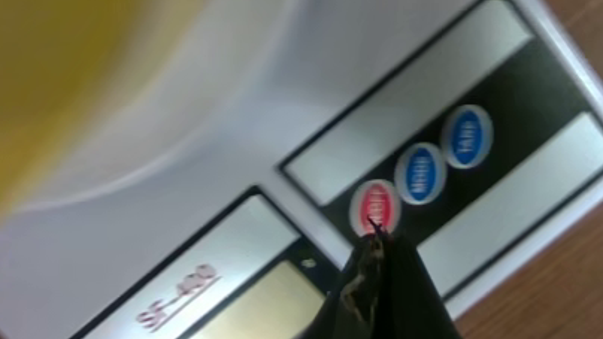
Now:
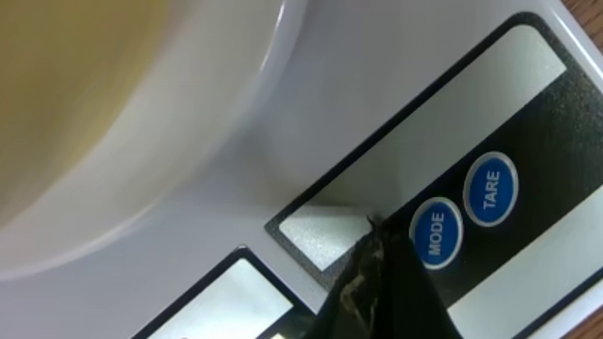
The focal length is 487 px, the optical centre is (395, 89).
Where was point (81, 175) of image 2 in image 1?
[126, 114]
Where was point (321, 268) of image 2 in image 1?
[323, 203]
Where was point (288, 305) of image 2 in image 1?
[295, 236]
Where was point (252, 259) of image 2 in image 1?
[264, 195]
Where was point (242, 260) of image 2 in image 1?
[255, 196]
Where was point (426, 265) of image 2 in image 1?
[411, 203]
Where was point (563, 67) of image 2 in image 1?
[527, 36]
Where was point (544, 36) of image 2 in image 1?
[511, 9]
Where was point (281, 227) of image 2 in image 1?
[287, 168]
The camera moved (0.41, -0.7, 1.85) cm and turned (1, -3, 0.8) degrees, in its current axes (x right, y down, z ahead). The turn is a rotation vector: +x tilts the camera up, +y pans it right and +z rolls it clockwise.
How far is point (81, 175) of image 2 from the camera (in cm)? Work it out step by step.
Same point in image 1: (126, 114)
Lens distortion: small
With the camera's turn undone = (126, 114) rotated by (-1, 3, -0.8) degrees = (159, 125)
Parallax in x = 159 - 81 = 78 px
Pixels from centre = 159 - 395 = -236 px
Depth = (focal length × move right - pixels from centre × move ahead) / parallax = (487 × 0.41 - (-236) × 1.85) / 78 = (199.67 - (-436.6)) / 78 = 636.27 / 78 = 8.2 cm
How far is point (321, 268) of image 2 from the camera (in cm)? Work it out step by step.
Same point in image 1: (323, 203)
Lens distortion: small
With the camera's turn undone = (323, 203) rotated by (-1, 3, -0.8) degrees = (350, 212)
Parallax in y = 212 - 268 = -56 px
Pixels from centre = 212 - 89 = 123 px
Depth = (focal length × move down - pixels from centre × move ahead) / parallax = (487 × (-0.7) - 123 × 1.85) / (-56) = (-340.9 - 227.55) / (-56) = -568.45 / (-56) = 10.2 cm
